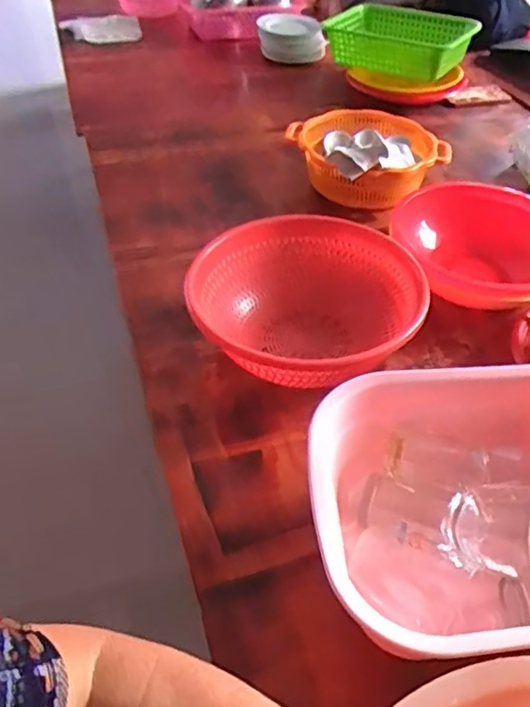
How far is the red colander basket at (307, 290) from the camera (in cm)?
66.9
